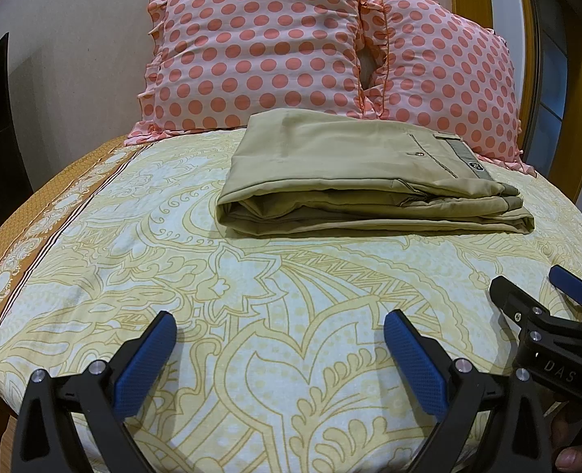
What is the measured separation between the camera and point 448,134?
1.039 ft

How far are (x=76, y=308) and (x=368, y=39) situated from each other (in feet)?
2.094

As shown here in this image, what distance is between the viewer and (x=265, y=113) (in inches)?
11.68

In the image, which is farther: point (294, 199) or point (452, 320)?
point (294, 199)

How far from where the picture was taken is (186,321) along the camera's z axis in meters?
0.111

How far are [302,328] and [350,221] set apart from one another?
86 mm

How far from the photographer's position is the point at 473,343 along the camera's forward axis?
98 mm

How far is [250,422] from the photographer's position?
0.075 meters

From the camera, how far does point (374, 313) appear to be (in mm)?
119

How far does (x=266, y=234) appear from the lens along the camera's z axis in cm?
16.5

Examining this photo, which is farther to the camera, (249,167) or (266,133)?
(266,133)

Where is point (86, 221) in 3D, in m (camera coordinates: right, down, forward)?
(-0.196, -0.016, 0.180)

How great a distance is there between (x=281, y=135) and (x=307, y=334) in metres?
0.218

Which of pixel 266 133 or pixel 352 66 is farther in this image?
pixel 352 66

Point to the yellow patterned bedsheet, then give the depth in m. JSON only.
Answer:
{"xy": [242, 305], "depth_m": 0.121}

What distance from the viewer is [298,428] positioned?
7.4cm

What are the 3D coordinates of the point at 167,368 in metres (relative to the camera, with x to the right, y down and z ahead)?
(-0.055, 0.059, 0.090)

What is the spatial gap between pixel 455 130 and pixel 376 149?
30.1 centimetres
